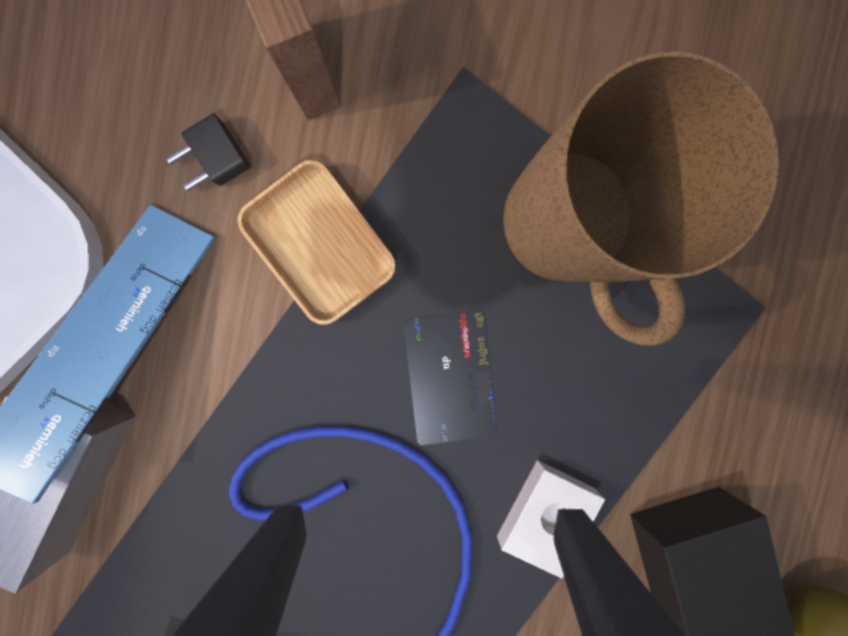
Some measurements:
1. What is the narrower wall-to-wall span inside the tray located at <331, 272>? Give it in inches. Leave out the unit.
2.4
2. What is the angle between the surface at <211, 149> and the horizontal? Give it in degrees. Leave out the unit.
0
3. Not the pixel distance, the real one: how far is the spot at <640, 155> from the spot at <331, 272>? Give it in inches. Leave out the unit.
7.8
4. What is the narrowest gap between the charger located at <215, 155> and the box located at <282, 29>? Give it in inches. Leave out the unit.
1.8
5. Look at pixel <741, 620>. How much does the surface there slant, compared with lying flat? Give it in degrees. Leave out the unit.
0
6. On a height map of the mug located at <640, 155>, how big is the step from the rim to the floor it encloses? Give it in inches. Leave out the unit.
3.8
